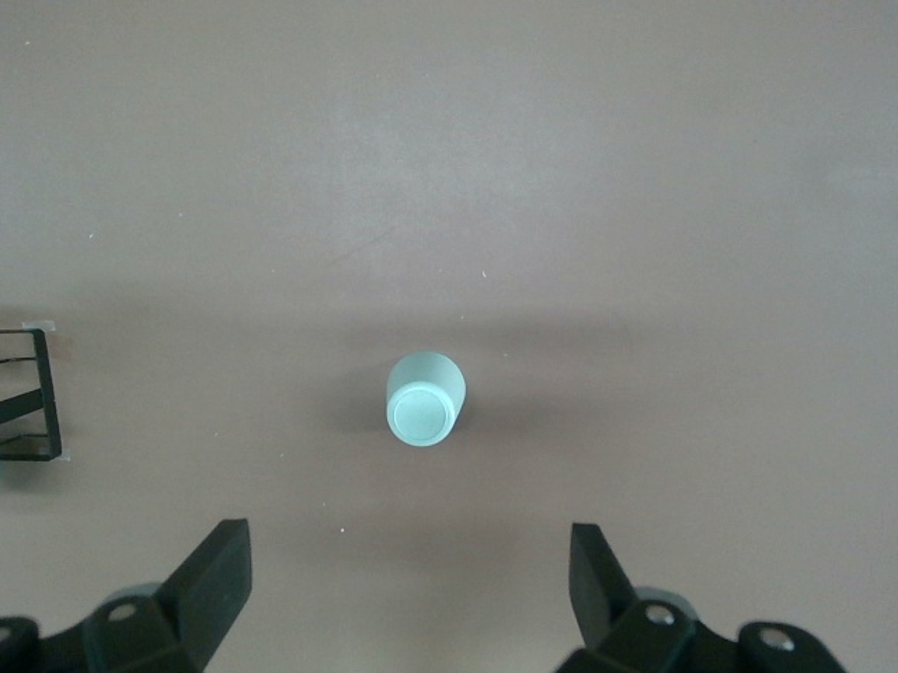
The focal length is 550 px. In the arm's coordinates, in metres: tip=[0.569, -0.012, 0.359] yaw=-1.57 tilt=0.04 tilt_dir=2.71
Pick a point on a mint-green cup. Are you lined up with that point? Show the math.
Mint-green cup: at (425, 384)
Spot straight below the gripper: (443, 343)
Gap right in the image ~ -0.013 m
Gap up in the image ~ -0.021 m
Image right, in the arm's axes = (cos(yaw), sin(yaw)) = (cos(-1.57), sin(-1.57)) = (0.001, -1.000)
Image up, in the arm's axes = (-sin(yaw), cos(yaw)) = (1.000, 0.001)
Move = gap right * image right + gap up * image up = -0.013 * (0.001, -1.000) + (-0.021) * (1.000, 0.001) = (-0.021, 0.013) m
Target = tip + move = (0.569, -0.012) + (-0.021, 0.013) = (0.548, 0.001) m
Distance to move = sqrt((-0.021)**2 + 0.013**2) = 0.025 m
Lined up (within 0.02 m)? 0.025 >= 0.02, so no
